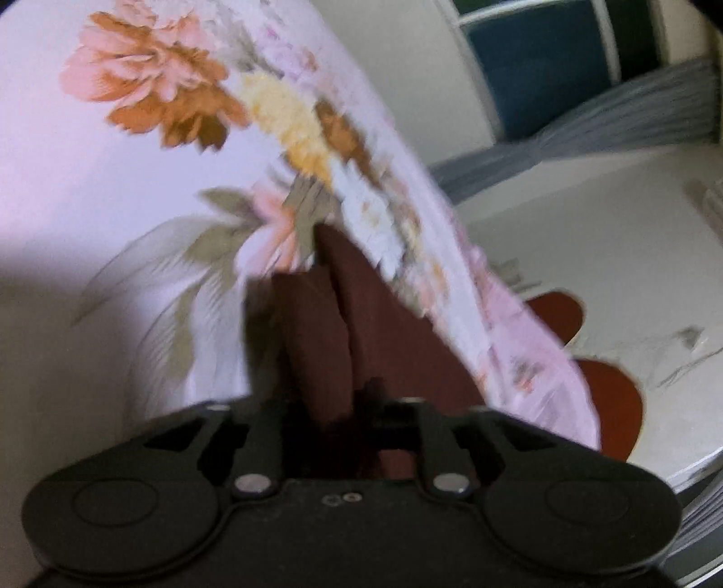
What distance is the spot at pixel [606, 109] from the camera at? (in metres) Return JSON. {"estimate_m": 1.236}
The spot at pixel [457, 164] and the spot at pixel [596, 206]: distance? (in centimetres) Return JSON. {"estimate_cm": 94.0}
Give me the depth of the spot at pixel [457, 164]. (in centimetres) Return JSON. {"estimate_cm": 167.2}
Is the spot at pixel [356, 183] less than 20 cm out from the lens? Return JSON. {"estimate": false}
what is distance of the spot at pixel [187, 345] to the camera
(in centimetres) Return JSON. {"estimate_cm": 10.1}
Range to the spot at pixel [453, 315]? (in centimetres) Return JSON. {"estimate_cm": 52.4}
